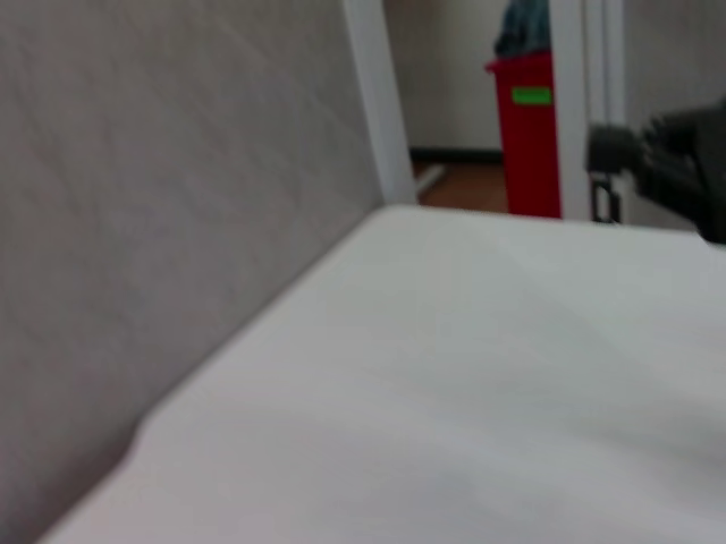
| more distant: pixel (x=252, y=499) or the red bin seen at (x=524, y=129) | The red bin seen at (x=524, y=129). |
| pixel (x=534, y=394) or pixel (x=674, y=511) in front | Pixel (x=674, y=511). |
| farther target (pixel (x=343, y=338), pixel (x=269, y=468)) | Pixel (x=343, y=338). |
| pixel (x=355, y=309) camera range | 64.8 cm. |
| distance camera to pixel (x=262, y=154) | 65.6 cm. |
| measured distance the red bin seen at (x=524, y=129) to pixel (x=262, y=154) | 112.4 cm. |
